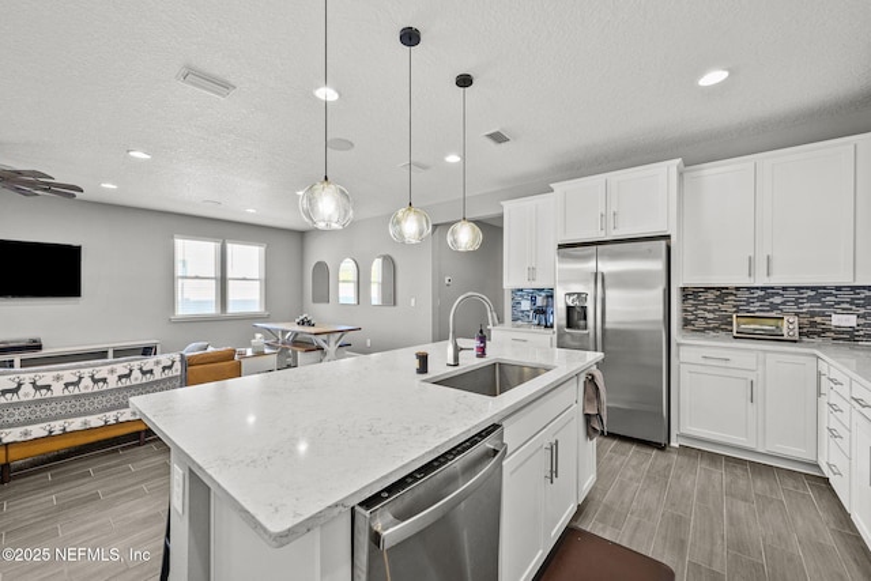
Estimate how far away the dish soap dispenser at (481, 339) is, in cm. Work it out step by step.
Opposite edges: (481, 324), (479, 357)
Physical span ~ 21.5 cm
Span in pixels = sqrt((481 - 479)**2 + (357 - 324)**2) = 33 px
Focal length ~ 370 px
Depth = focal length * physical span / span in pixels = 370 * 21.5 / 33 = 241.1 cm
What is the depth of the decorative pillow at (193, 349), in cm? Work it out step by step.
Opposite edges: (181, 351), (209, 344)
Physical span ~ 34.6 cm
Span in pixels = sqrt((209 - 181)**2 + (351 - 344)**2) = 29 px
Depth = focal length * physical span / span in pixels = 370 * 34.6 / 29 = 441.4 cm
